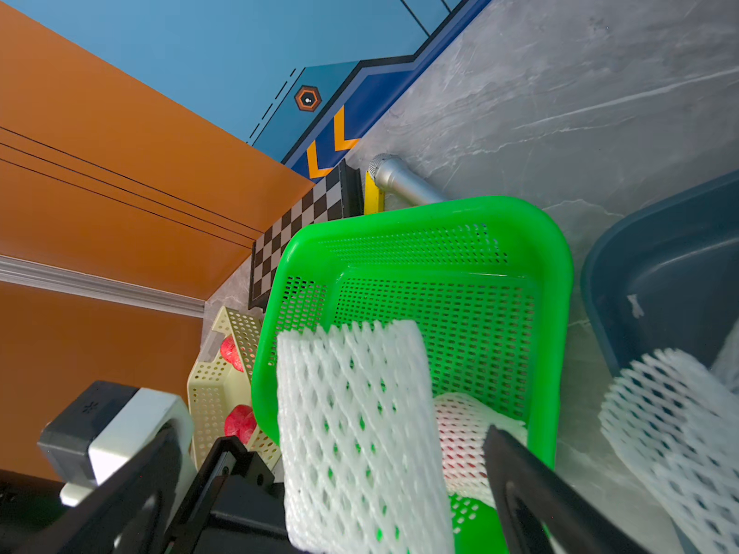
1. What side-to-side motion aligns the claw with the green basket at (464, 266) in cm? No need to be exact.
It's 14 cm right.
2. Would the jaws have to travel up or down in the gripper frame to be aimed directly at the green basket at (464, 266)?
Move the gripper down.
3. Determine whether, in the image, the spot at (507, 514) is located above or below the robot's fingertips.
The spot at (507, 514) appears below the robot's fingertips in the image.
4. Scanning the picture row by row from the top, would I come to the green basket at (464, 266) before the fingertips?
Yes.
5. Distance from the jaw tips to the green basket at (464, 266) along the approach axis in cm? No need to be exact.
The green basket at (464, 266) is 25 cm ahead.
